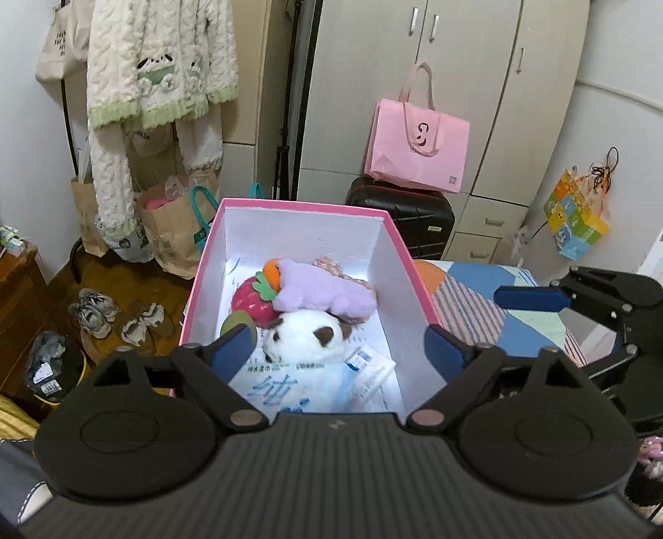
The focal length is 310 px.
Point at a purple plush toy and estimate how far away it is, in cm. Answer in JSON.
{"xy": [307, 287], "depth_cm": 28.9}
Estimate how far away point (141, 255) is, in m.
1.016
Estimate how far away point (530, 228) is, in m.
1.192
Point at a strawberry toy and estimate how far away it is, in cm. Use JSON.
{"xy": [254, 296], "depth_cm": 32.2}
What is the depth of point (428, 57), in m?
0.815
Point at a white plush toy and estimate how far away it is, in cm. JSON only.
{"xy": [300, 336], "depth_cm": 25.7}
